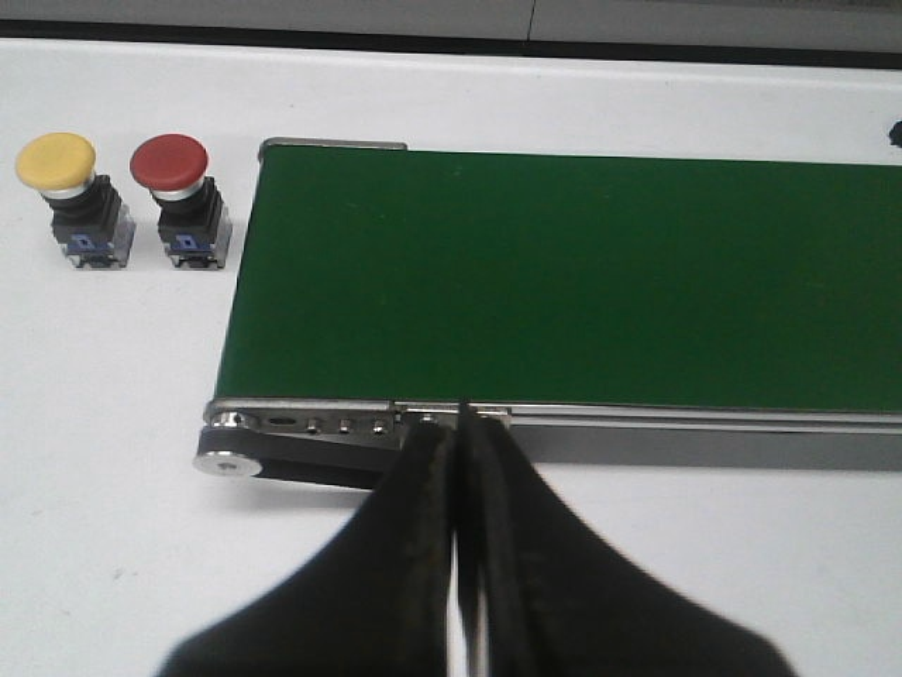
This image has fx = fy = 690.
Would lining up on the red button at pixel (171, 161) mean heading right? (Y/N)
N
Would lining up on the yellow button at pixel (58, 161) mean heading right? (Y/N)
N
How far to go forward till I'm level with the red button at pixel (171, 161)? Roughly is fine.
The approach depth from the fingertips to the red button at pixel (171, 161) is about 27 cm.
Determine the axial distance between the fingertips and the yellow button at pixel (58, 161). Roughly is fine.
In the pointing direction, the distance still to close between the jaws and the yellow button at pixel (58, 161) is 27 cm.
